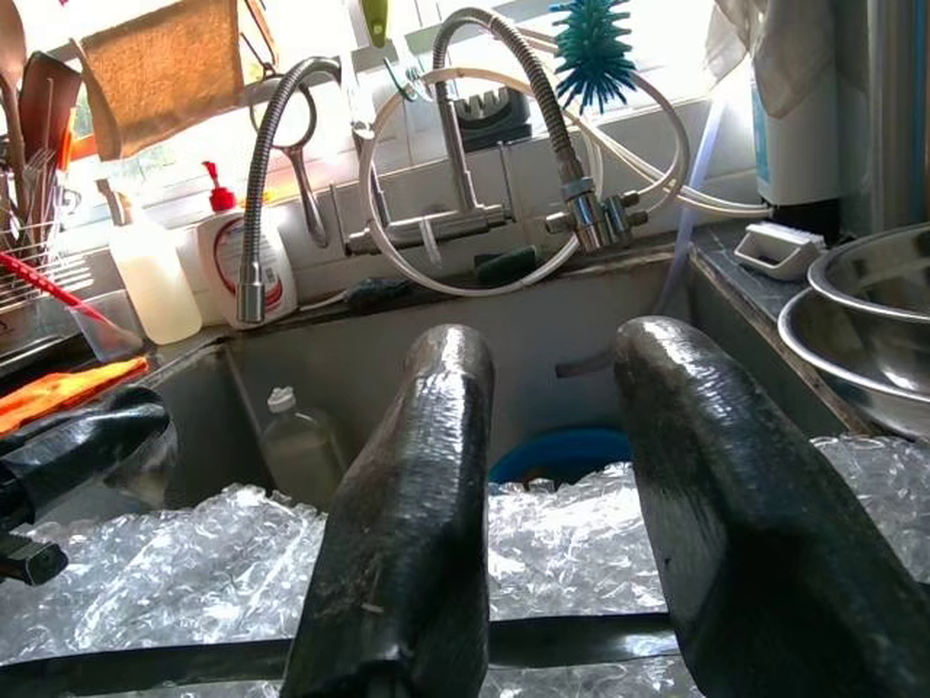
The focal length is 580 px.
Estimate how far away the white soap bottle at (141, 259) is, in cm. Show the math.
Actual size ≈ 6.6 cm
Endpoints: (118, 268), (173, 248)
Apparent size = √((173 - 118)² + (268 - 248)²) = 59 px
Depth = focal length × actual size / apparent size = 580 × 6.6 / 59 = 64.9 cm
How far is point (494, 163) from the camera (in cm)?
58.8
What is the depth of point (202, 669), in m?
0.148
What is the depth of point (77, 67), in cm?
65.8
